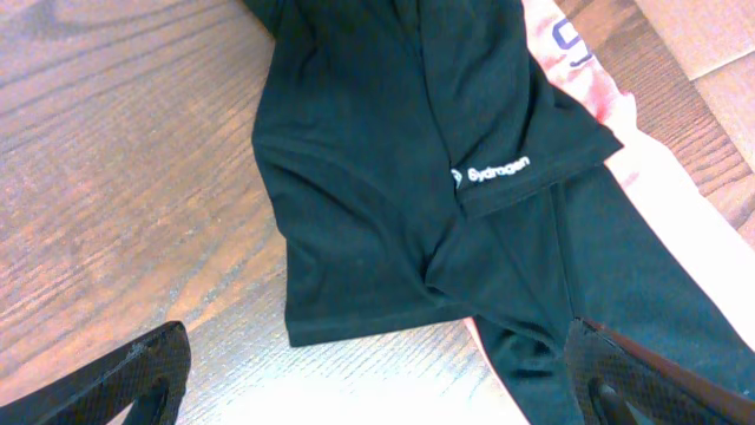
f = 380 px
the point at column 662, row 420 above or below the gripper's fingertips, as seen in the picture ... Below
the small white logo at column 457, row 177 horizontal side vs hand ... Right
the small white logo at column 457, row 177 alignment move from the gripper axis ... Right: 6.4 cm, down: 3.1 cm
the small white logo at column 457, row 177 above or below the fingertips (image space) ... Above
